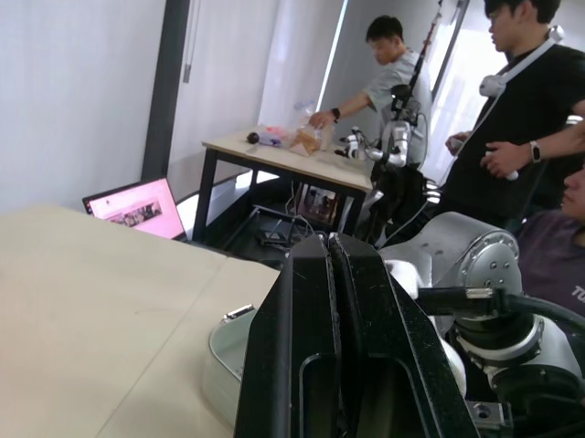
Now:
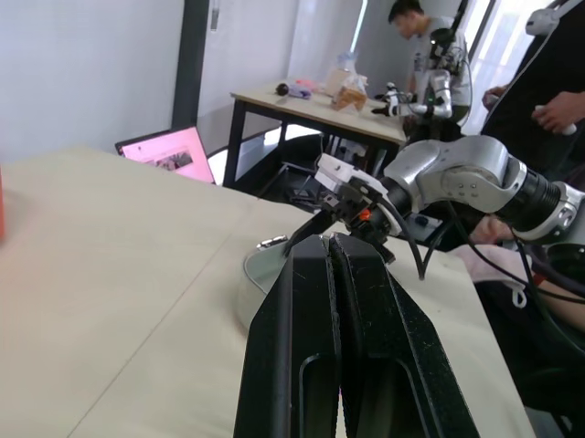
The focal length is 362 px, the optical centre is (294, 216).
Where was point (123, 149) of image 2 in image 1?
[91, 203]
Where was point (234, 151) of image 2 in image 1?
[205, 196]
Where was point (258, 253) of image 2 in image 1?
[223, 326]
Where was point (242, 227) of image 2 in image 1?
[210, 289]
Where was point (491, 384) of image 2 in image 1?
out of view
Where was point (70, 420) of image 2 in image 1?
out of view
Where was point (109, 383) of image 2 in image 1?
out of view
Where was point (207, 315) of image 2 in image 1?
[172, 390]
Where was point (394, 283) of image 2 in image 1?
on the gripper
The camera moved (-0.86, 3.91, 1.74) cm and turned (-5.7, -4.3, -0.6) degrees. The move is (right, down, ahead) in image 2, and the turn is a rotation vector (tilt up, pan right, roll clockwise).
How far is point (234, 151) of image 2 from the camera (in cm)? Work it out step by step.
Match in image 1: (205, 196)
Lens distortion: small
Corrected for the turn = (205, 196) rotated by (5.7, 4.3, 0.6) degrees = (233, 159)
Shift in y = 159 - 151 = 8 px, too small to triangulate
Depth ≈ 149.2 cm
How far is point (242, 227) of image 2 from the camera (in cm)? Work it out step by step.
Match in image 1: (210, 289)
Lens distortion: small
Corrected for the turn = (210, 289) rotated by (5.7, 4.3, 0.6) degrees = (239, 251)
Shift in y = 251 - 227 = 24 px
Pixels from centre = 251 - 216 = 35 px
Depth = (focal length × move down - pixels from centre × move ahead) / shift = (362 × 3.91 - 35 × 1.74) / 24 = (1415.42 - 60.9) / 24 = 1354.52 / 24 = 56.4 cm
